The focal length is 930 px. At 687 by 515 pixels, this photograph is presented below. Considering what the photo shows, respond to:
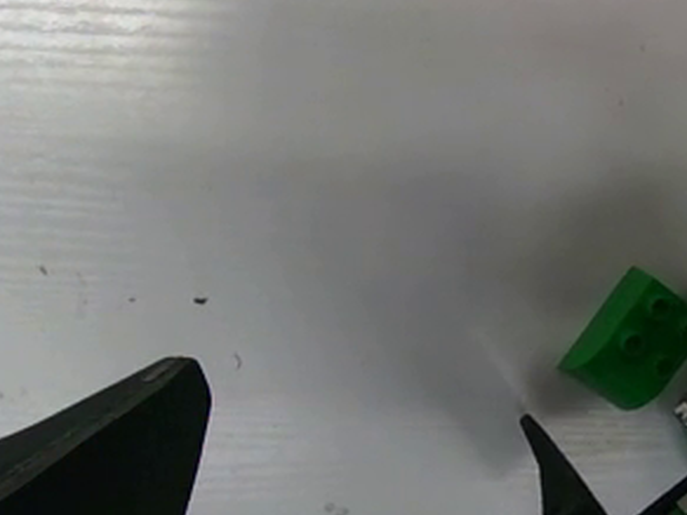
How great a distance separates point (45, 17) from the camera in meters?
0.295

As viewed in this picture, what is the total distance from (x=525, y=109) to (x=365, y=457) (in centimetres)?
13.7

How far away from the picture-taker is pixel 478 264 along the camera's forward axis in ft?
1.072

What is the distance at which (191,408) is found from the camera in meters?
0.148

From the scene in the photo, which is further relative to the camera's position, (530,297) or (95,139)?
(530,297)

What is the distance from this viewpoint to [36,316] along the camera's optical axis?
0.314 metres

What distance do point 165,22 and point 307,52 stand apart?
4.4 cm

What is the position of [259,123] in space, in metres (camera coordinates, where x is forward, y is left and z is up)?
(0.308, 0.026, 0.043)

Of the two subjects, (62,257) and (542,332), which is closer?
(62,257)

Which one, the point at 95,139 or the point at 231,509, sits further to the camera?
the point at 231,509

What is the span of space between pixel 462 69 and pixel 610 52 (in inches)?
2.11

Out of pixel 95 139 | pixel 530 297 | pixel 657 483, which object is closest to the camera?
pixel 95 139

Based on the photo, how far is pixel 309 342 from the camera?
0.326 meters

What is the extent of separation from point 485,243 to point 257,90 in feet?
0.307

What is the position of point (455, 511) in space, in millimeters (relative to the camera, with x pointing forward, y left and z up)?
(347, -43, -97)

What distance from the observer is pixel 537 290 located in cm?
33.1

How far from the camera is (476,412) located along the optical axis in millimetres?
339

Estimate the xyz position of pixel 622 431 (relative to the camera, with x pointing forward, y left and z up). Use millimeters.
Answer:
(348, -109, -68)

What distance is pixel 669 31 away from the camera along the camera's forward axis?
31.7 cm

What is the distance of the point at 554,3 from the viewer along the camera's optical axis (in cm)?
31.0

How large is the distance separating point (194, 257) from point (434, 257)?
81 millimetres

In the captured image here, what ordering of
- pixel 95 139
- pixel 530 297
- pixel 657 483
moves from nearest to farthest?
pixel 95 139 < pixel 530 297 < pixel 657 483

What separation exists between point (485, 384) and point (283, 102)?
12.4cm
